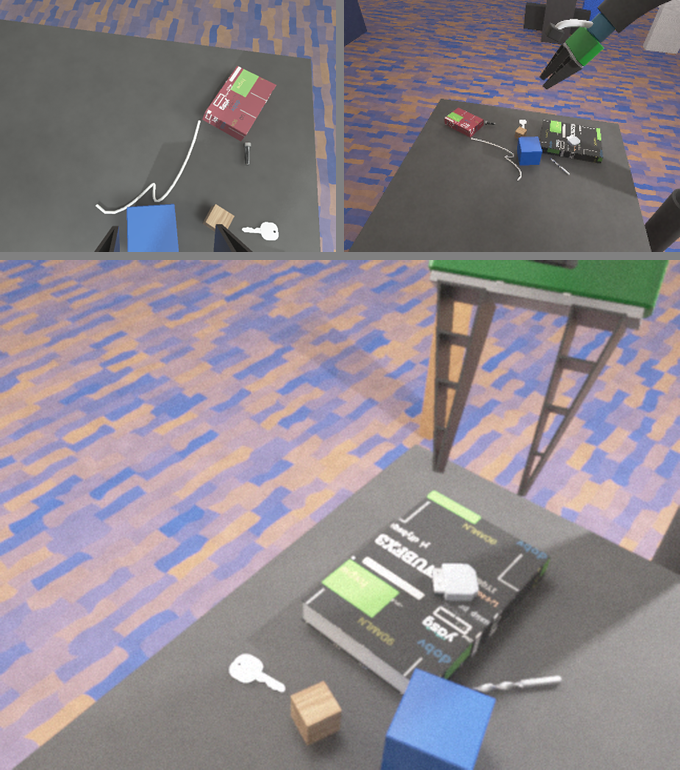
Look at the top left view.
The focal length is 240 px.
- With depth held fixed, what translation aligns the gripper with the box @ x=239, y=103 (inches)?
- Right: 5.9 inches / up: 0.9 inches
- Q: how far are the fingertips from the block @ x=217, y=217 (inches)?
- 10.1 inches
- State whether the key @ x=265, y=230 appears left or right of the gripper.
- Right
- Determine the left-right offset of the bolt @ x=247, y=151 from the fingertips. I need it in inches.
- Right: 6.3 inches
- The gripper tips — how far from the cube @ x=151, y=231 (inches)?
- 8.2 inches
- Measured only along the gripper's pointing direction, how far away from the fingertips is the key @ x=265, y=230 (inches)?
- 8.3 inches
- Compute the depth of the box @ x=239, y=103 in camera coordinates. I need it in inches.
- 16.1 inches
